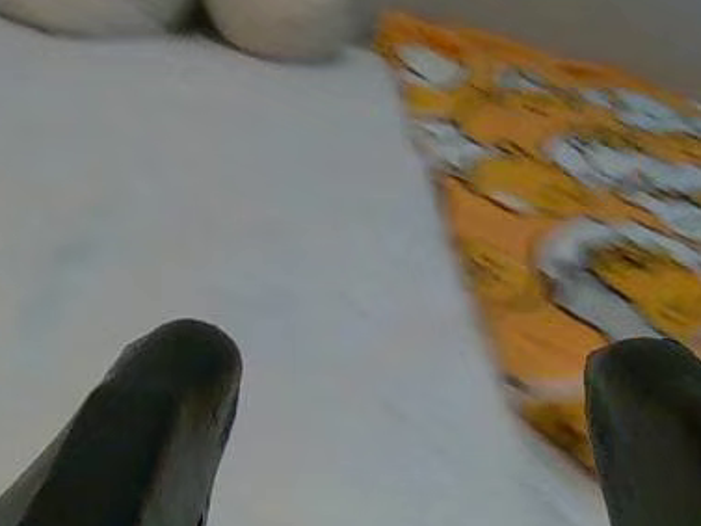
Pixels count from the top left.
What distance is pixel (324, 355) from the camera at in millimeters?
In camera coordinates, pixel (324, 355) has a depth of 428 millimeters.
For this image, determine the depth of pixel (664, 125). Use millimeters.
Pixel (664, 125) is at a depth of 966 millimeters.
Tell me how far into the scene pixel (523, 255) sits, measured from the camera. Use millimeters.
The camera sees pixel (523, 255) at a depth of 561 millimeters.
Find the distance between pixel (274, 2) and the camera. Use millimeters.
The camera is separated from pixel (274, 2) by 919 millimeters.
